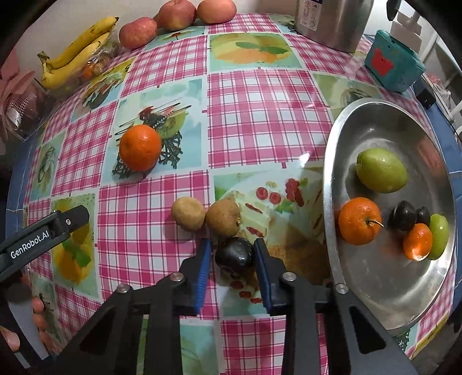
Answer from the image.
Operator: Suppose a coordinate system puts the loose orange at (141, 148) at a lower x than the dark plum. Toward which image side, right or left, does x increase?
Robot: right
Operator: Were this image turned on its side counterclockwise, would the loose orange at (141, 148) be shown above or below the dark plum?
Robot: below
Operator: Which image direction, left or right, takes a centred tool away from the steel bowl at (372, 121)?
Robot: left
